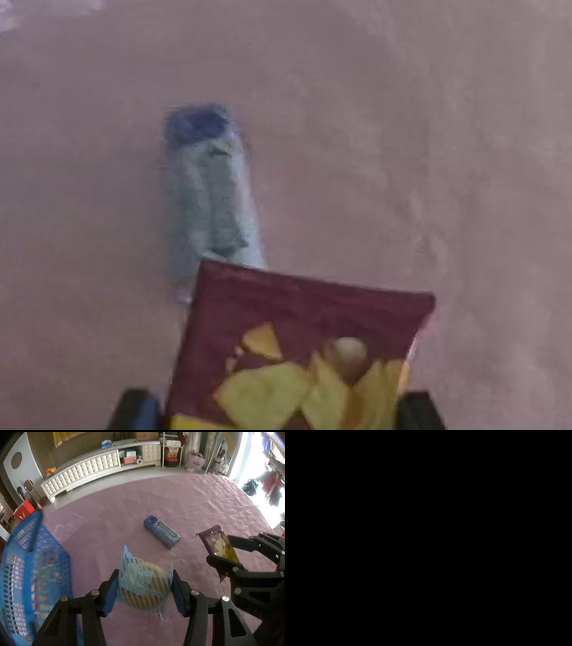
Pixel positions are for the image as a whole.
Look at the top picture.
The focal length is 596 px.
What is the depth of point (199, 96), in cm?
25.9
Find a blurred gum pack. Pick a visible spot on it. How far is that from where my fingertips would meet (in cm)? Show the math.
Where the fingertips would meet: at (281, 415), depth ≈ 12.9 cm
Blurred gum pack: at (211, 194), depth ≈ 20.8 cm
Forward = object depth - fingertip depth = 20.8 - 12.9 = 7.9 cm
Right of the fingertips ≈ -2.4 cm
Down from the fingertips ≈ -5.6 cm
Total distance = √(forward² + right² + down²) = √(7.9² + (-2.4)² + (-5.6)²) = 10.0 cm
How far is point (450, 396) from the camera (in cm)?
18.3
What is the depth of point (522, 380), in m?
0.184
